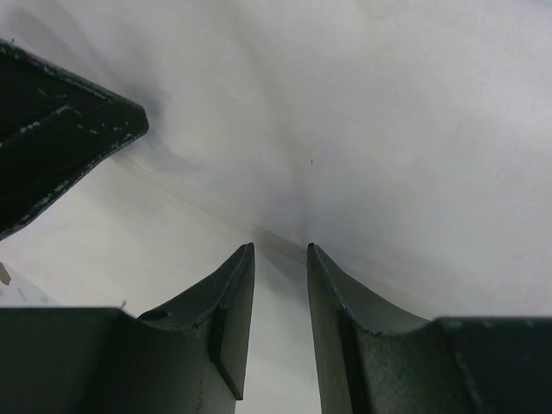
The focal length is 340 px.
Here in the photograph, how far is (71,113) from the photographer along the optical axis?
11.9 centimetres

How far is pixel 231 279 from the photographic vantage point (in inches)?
4.01

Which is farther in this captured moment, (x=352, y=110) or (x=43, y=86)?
(x=352, y=110)

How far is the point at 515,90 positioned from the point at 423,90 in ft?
0.098

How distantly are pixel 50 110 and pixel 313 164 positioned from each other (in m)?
0.099

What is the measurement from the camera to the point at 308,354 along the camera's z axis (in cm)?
17.3

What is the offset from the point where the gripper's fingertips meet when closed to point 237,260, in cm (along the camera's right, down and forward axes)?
(-1.5, -0.1, -2.8)

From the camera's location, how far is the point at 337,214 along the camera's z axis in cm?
14.9

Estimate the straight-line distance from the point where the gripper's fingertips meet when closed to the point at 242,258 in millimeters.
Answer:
28

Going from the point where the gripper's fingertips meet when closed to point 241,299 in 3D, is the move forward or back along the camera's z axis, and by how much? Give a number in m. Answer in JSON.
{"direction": "back", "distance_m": 0.046}

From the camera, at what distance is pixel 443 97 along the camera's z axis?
12.4cm

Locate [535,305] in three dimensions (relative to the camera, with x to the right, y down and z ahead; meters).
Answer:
(0.098, 0.036, 0.131)

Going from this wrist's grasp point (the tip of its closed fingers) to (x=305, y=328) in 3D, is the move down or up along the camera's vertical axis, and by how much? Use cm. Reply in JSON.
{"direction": "down", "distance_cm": 4.0}

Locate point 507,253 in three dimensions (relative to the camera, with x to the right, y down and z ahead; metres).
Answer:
(0.086, 0.016, 0.129)

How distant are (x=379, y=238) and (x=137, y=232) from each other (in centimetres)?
13.3

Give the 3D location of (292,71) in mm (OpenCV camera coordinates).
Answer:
(4, -59, 141)

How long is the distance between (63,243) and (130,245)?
5.7 cm

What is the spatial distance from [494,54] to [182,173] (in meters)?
0.140

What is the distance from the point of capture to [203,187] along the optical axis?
0.169 m

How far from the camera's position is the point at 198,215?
0.174 m

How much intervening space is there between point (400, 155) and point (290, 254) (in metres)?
0.067

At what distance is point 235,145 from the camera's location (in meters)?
0.158

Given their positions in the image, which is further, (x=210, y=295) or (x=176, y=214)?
(x=176, y=214)

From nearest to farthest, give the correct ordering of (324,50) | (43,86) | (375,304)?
(375,304), (43,86), (324,50)

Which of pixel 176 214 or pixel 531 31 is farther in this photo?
pixel 176 214

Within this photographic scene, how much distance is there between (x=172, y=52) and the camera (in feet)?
0.518

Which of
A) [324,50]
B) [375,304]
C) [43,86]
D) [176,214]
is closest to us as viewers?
[375,304]
